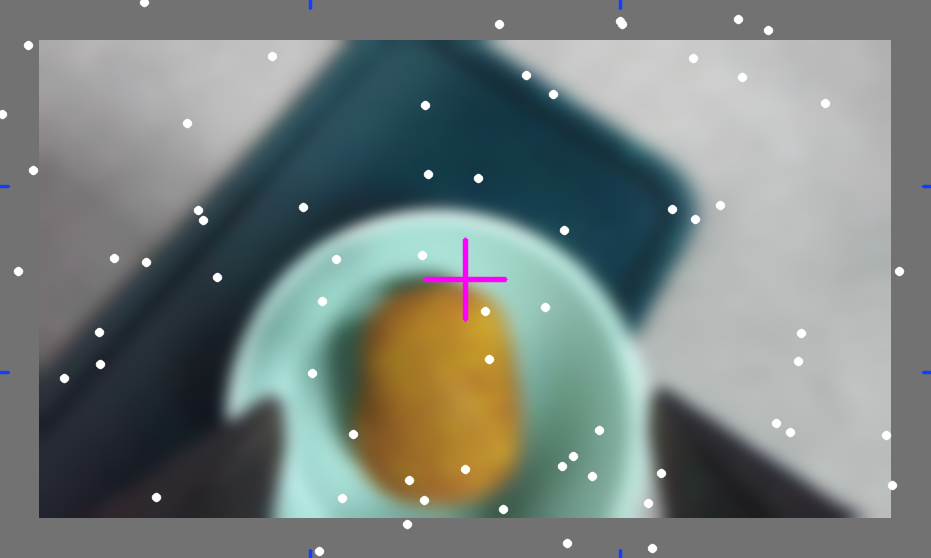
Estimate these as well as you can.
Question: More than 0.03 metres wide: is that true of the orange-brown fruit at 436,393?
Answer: yep

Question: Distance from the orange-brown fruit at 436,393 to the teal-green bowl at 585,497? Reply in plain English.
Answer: I get 0.055 metres.

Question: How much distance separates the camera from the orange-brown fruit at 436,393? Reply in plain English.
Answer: About 0.231 metres.

